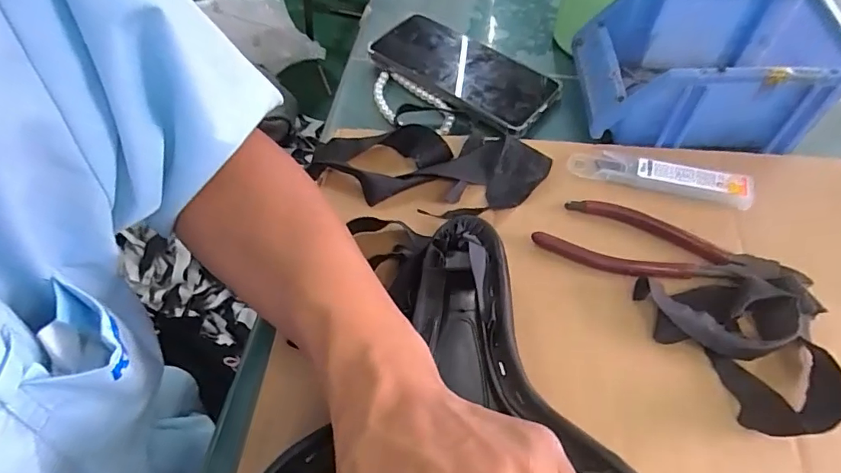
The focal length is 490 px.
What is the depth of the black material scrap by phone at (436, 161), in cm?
35.7
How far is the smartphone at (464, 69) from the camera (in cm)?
42.3
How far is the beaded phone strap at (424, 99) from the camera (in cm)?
41.1
